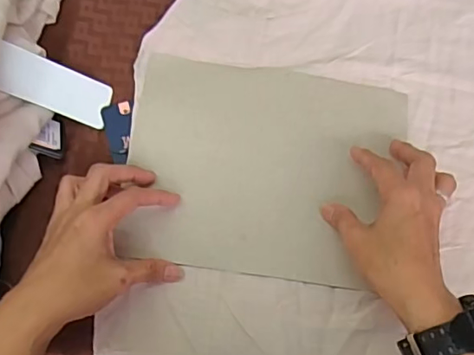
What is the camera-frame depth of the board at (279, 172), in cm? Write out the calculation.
Edge pixels: (136, 99), (405, 138)
Real size across the line of sight ≈ 25.1 cm
Size in the image = sqrt((405 - 136)^2 + (138 - 99)^2) = 272 px
Focal length ≈ 500 px
Distance from the camera = focal length * real size / size in the image = 500 * 25.1 / 272 = 46.1 cm
